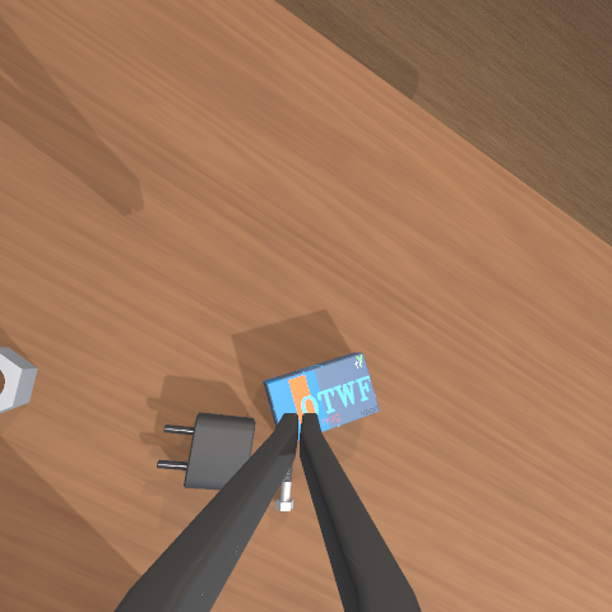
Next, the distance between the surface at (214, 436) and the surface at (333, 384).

0.073 meters

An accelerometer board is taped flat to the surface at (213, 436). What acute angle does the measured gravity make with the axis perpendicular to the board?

0 degrees

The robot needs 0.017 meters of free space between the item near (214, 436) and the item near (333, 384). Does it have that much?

No

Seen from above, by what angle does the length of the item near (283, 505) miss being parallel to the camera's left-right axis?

84 degrees

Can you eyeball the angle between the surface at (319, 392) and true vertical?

90 degrees

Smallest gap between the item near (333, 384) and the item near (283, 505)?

0.009 meters

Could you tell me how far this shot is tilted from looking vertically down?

14 degrees

